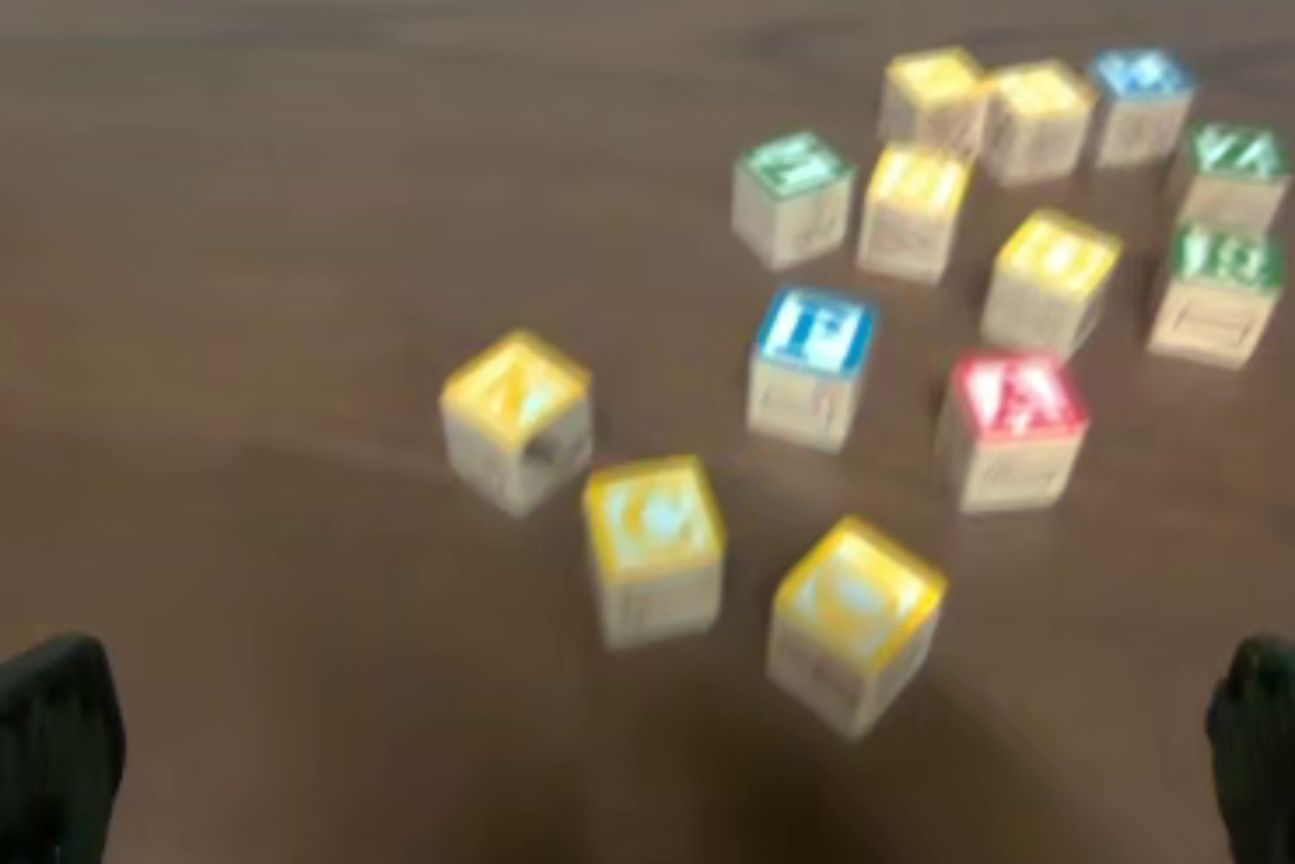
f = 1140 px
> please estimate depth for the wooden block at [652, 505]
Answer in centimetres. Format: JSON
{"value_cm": 28}
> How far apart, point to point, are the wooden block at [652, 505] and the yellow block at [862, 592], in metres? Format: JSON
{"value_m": 0.05}
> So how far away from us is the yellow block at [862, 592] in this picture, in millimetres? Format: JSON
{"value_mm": 264}
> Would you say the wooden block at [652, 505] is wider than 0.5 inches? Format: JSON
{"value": true}
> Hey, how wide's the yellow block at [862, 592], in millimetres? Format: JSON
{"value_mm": 30}
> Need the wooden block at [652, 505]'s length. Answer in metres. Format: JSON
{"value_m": 0.04}
